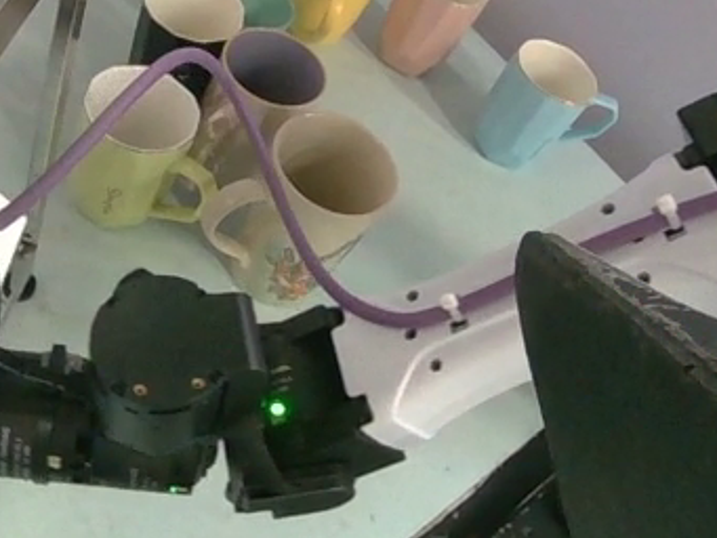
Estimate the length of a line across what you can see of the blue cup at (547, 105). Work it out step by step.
Real size ≈ 12.5 cm
Endpoints: (493, 160), (588, 65)
Size in the image = √((588 − 493)² + (160 − 65)²) = 134 px
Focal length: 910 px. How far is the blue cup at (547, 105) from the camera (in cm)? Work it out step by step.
Distance from the camera = focal length × real size / size in the image = 910 × 12.5 / 134 = 84.9 cm
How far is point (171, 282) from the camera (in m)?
0.368
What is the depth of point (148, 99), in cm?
66.6
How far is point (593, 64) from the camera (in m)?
0.983
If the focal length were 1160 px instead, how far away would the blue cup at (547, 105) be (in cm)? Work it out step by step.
Distance from the camera = focal length × real size / size in the image = 1160 × 12.5 / 134 = 108.2 cm
